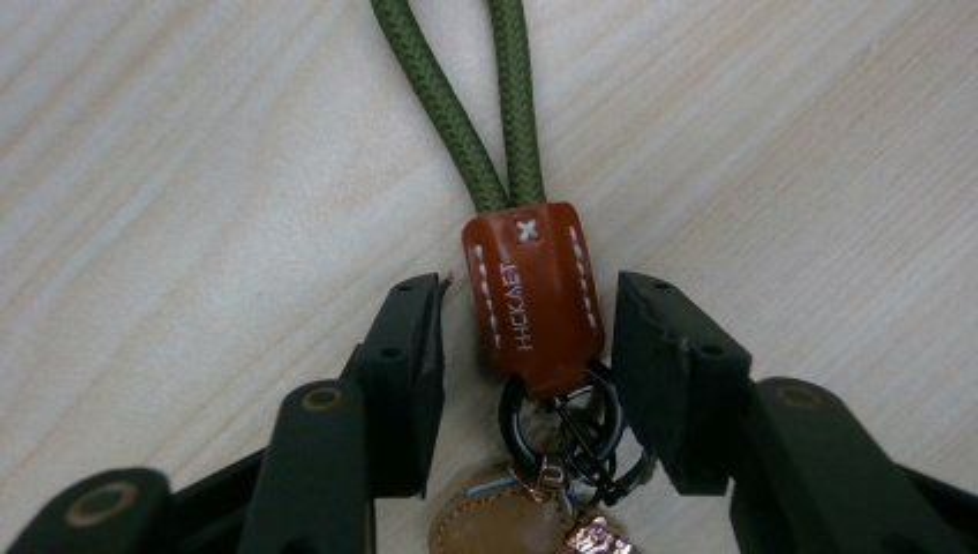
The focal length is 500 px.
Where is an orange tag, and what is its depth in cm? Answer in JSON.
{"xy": [524, 241], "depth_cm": 9.8}
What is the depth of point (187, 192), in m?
0.11
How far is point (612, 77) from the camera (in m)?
0.11
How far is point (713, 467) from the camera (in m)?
0.07
